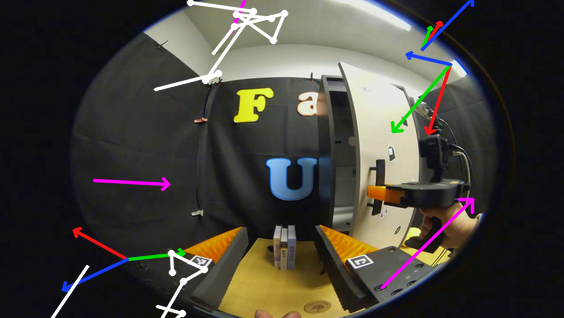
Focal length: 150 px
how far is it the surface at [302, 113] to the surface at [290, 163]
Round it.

Best guess: 0.40m.

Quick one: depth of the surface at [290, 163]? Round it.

About 0.86m.

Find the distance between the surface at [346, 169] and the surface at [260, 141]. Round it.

Roughly 0.56m in a straight line.

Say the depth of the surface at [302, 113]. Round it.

The depth is 0.92m.

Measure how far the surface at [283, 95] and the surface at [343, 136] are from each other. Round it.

Close to 0.54m.

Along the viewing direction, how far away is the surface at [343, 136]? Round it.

About 0.71m.

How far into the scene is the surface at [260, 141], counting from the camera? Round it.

Approximately 0.89m.

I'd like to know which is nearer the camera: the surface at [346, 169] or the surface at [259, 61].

The surface at [346, 169] is closest.

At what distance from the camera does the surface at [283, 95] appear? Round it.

The camera is 0.93m from the surface at [283, 95].

